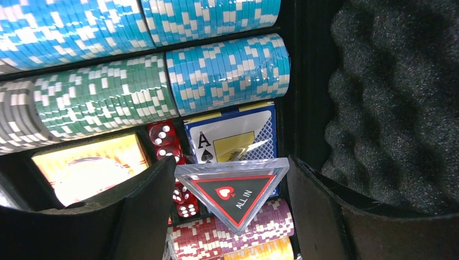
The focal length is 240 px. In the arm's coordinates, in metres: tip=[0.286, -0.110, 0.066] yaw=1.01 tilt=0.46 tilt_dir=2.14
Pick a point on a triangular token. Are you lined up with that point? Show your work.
Triangular token: at (231, 185)
Where the gripper would land: (230, 174)
Gap right in the image ≈ -0.003 m
Gap up in the image ≈ 0.006 m (measured in the arm's xy plane; from this camera angle, the point appears below the landing spot)
Image right, in the arm's axes = (cos(yaw), sin(yaw)) = (cos(1.01), sin(1.01)) = (0.532, 0.847)
Image up, in the arm's axes = (-sin(yaw), cos(yaw)) = (-0.847, 0.532)
Move = gap right × image right + gap up × image up = -0.003 × (0.532, 0.847) + 0.006 × (-0.847, 0.532) = (-0.007, 0.001) m
Target = tip + move = (0.286, -0.110) + (-0.007, 0.001) = (0.279, -0.109) m
Length of the move = √((-0.007)² + 0.001²) = 0.007 m
Lined up (within 0.02 m)? 0.007 < 0.02, so yes
